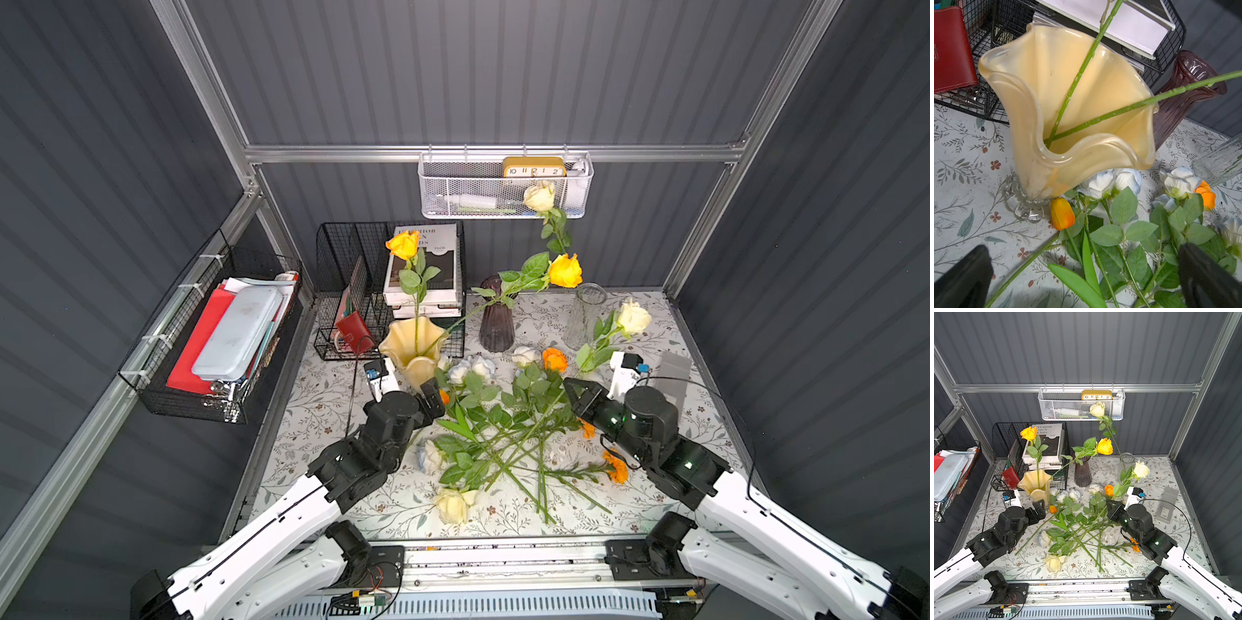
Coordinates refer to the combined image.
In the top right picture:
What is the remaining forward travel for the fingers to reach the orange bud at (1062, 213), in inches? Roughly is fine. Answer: ~6in.
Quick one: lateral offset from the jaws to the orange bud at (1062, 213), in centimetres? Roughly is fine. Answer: Left: 3cm.
